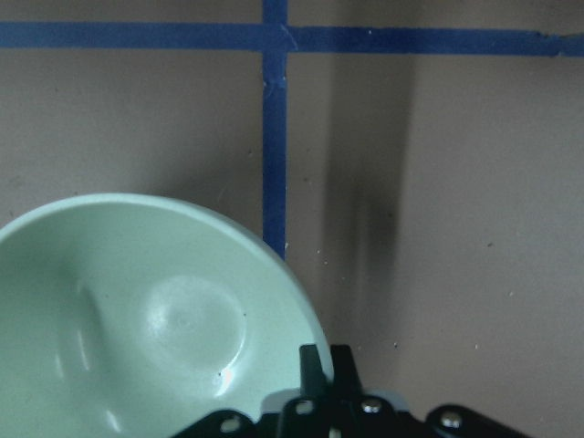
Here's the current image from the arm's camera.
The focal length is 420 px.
Relative to the camera, the point at x=262, y=36 sits at a depth of 168 mm.
Between the point at x=153, y=60 and the point at x=533, y=410, the object deeper in the scene is the point at x=533, y=410.
From where the picture was taken, the point at x=110, y=353 is about 183 mm away.
